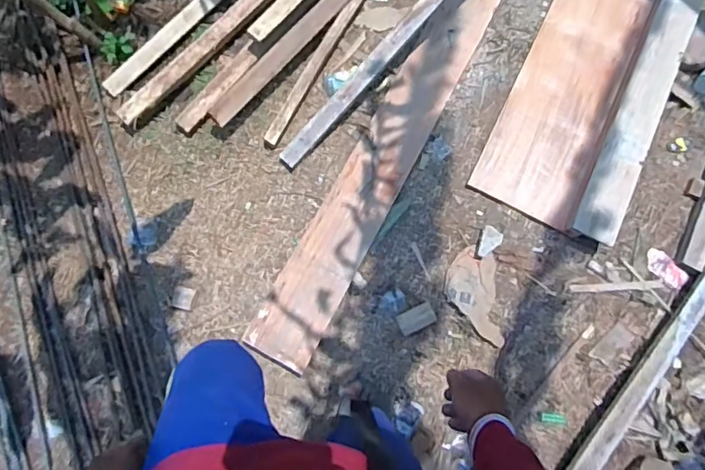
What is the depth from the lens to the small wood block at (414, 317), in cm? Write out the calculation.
Opposite edges: (398, 328), (434, 310)
Real span parallel to the image plane ≈ 11.2 cm
Apparent span = √((434 - 398)² + (328 - 310)²) = 40 px
Focal length ≈ 510 px
Distance from the camera = focal length · real span / apparent span = 510 · 11.2 / 40 = 142.8 cm
